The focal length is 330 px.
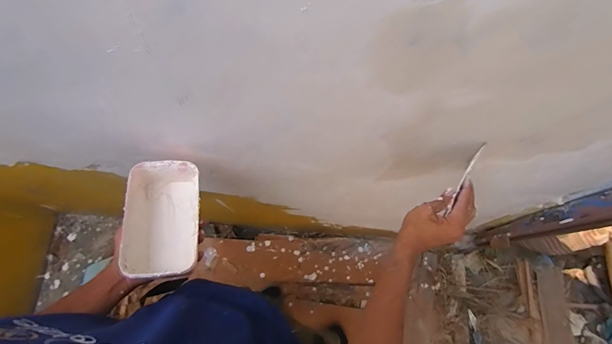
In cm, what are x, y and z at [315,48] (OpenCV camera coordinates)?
(0.9, -11.6, 31.4)

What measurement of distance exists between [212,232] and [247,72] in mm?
1116

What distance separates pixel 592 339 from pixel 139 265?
5.864 feet

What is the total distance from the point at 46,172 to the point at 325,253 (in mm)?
1083

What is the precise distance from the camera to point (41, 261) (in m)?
1.35

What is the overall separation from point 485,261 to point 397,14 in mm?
1483

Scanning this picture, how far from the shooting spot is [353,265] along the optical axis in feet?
4.67

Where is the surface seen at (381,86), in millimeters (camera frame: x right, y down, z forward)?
(81, -93, 362)

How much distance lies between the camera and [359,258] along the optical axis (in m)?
1.43

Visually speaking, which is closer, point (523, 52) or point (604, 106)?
point (523, 52)

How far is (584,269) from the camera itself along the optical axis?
1.49m

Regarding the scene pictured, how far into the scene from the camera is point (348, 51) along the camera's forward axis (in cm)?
31.5

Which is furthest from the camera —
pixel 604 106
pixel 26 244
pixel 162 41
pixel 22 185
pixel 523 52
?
pixel 26 244

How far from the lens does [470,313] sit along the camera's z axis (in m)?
1.38

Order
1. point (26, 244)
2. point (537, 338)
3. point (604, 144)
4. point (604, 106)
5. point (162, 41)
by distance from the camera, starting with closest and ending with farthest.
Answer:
point (162, 41) < point (604, 106) < point (604, 144) < point (26, 244) < point (537, 338)

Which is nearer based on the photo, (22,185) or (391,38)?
(391,38)

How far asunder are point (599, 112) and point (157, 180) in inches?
25.63

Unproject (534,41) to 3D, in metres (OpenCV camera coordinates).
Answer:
(0.192, -0.110, 0.281)

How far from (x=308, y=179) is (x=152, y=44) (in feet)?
1.46

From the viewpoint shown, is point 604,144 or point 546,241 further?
point 546,241

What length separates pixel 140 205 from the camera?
1.835 ft

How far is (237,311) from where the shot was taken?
0.52 m

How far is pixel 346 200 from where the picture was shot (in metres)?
0.89
